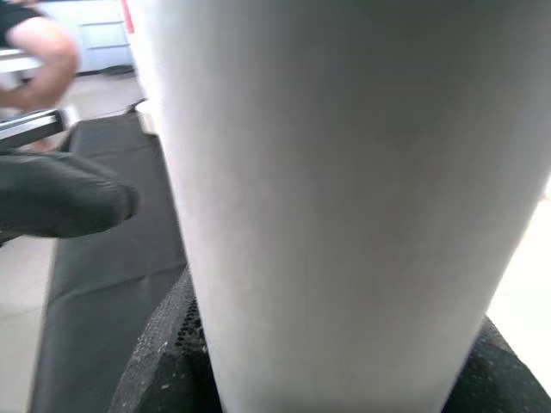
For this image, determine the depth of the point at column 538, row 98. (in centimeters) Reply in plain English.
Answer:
Around 3.9 cm.
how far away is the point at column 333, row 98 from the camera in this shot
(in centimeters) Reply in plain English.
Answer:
Estimated at 3.8 cm.
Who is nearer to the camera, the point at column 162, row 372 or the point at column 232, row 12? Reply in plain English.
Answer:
Going with the point at column 232, row 12.
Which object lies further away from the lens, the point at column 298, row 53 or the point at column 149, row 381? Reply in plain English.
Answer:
The point at column 149, row 381, it's more distant.
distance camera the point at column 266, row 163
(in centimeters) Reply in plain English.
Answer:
About 4.2 cm.
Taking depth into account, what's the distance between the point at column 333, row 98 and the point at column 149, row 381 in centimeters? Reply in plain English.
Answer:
That's roughly 5.2 cm.
